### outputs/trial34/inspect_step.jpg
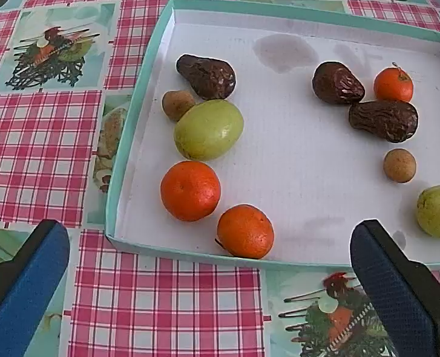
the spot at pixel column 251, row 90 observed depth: 29.9 centimeters
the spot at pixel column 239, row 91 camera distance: 29.9 centimeters
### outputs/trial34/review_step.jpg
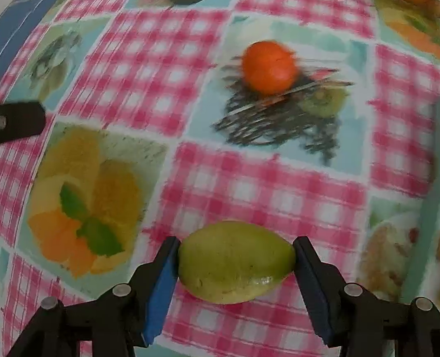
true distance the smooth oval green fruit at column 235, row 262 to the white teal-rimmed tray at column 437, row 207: 11.7 centimeters
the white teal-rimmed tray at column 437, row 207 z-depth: 10.2 centimeters
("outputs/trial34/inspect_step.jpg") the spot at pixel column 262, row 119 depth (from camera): 28.7 centimeters
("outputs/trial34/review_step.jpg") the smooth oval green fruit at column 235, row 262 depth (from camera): 9.6 centimeters
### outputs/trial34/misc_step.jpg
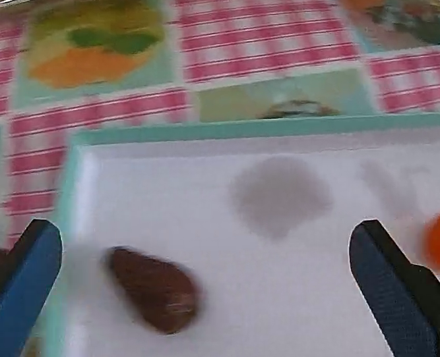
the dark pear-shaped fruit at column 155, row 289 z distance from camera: 17.6 centimeters
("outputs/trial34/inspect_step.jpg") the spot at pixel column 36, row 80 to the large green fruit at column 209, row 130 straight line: 18.3 centimeters
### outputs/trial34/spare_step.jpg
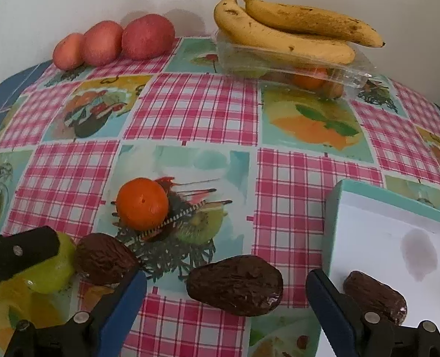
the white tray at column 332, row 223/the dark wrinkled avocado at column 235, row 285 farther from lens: The white tray
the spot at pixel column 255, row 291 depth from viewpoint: 10.5 centimeters
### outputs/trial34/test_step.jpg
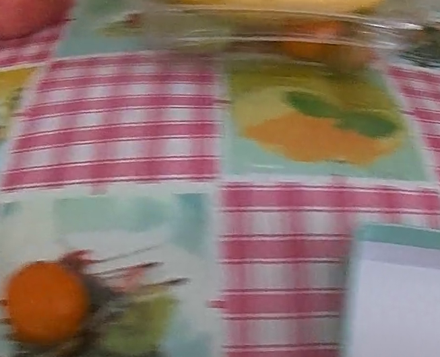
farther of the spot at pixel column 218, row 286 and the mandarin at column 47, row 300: The spot at pixel column 218, row 286
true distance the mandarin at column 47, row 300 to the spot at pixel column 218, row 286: 7.5 centimeters
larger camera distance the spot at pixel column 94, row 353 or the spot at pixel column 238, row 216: The spot at pixel column 238, row 216
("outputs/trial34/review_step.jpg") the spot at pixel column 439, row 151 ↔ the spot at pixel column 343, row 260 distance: 9.6 centimeters
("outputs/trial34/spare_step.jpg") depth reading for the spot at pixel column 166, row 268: 13.8 centimeters
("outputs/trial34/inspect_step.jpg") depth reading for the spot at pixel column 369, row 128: 26.8 centimeters
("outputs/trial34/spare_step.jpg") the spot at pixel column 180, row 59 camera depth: 28.4 centimeters
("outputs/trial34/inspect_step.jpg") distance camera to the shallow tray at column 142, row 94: 27.4 centimeters
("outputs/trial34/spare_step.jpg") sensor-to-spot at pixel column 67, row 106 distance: 23.0 centimeters
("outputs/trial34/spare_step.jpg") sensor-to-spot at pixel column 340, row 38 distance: 20.8 centimeters
